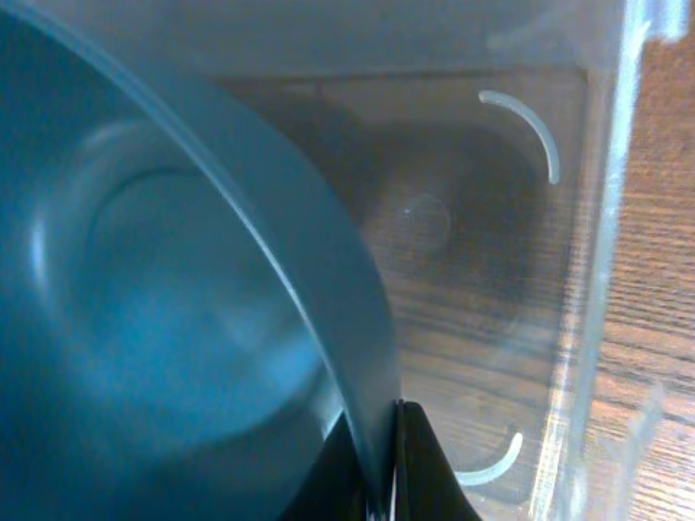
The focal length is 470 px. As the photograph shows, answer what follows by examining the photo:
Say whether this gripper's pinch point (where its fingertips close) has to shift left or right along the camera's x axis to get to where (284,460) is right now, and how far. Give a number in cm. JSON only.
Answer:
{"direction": "left", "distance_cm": 2.3}

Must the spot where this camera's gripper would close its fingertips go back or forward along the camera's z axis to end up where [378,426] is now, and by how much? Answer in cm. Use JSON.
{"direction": "back", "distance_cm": 2.0}

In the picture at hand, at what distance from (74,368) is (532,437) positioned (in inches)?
6.15

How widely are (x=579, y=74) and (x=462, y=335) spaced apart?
0.095 m

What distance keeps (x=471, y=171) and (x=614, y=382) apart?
8.5 centimetres

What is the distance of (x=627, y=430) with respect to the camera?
5.86 inches

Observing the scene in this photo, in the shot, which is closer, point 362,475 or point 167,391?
point 362,475

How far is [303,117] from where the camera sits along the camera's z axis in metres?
0.194

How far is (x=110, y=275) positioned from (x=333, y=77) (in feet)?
0.355

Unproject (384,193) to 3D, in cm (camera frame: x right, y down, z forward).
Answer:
(1.4, -2.6, 18.1)

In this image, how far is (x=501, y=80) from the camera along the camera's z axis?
153 millimetres

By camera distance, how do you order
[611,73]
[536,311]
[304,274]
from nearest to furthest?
[304,274]
[611,73]
[536,311]

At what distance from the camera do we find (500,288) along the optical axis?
0.163 metres

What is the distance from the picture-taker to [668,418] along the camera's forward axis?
142 millimetres

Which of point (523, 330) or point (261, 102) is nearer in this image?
point (523, 330)

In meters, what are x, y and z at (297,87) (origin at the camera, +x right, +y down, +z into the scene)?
(-0.020, -0.071, 0.193)

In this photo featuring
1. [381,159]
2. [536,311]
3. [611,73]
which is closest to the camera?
[611,73]

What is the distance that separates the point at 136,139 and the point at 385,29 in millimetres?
96

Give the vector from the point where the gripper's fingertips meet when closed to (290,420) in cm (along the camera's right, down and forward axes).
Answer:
(-2.1, 1.4, 4.7)

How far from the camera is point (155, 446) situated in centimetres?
14.9

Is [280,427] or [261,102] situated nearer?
[280,427]

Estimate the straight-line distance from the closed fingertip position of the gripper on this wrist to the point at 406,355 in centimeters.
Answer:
9.3

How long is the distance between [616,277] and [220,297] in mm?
123

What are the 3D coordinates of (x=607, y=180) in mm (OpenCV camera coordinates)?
(81, -25, 142)

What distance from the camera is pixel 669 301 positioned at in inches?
5.43

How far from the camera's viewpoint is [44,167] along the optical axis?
136 mm

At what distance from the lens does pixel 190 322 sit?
14.8 centimetres
